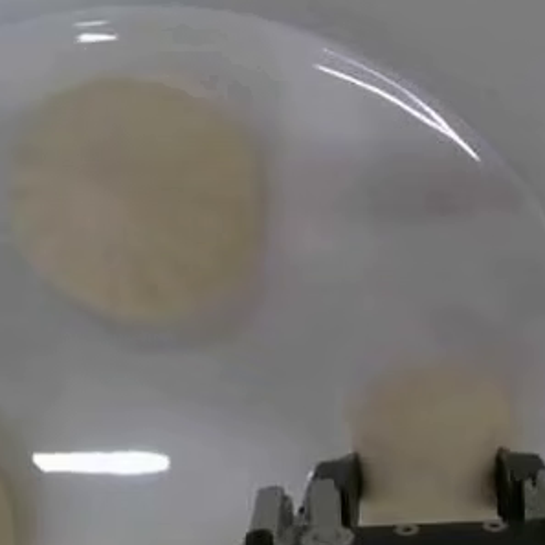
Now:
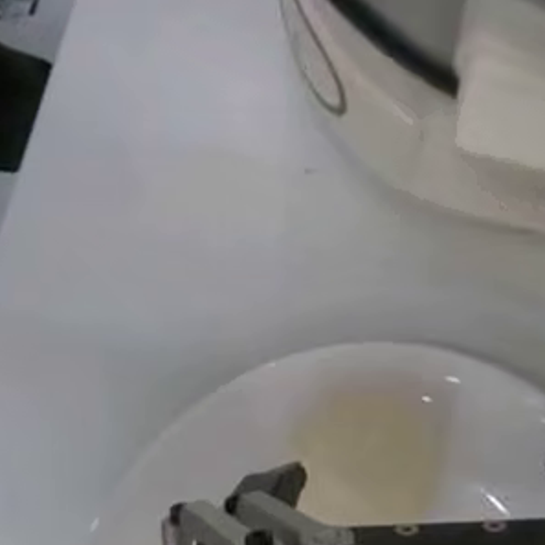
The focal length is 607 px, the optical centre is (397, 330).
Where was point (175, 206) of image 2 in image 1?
out of view
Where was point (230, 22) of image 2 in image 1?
out of view
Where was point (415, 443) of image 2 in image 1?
[243, 168]
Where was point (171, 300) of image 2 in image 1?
out of view
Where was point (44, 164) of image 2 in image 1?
out of view
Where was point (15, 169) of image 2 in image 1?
out of view
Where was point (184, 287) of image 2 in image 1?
out of view
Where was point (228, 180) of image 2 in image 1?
out of view
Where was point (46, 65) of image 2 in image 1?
out of view
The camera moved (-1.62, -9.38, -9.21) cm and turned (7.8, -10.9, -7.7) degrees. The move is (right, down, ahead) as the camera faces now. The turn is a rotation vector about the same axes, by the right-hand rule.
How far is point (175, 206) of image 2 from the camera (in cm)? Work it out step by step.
Same point in image 1: out of view, so can't triangulate
Estimated depth ≈ 34.1 cm
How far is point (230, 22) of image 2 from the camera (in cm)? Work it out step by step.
Same point in image 1: out of view, so can't triangulate
Estimated depth ≈ 35.8 cm
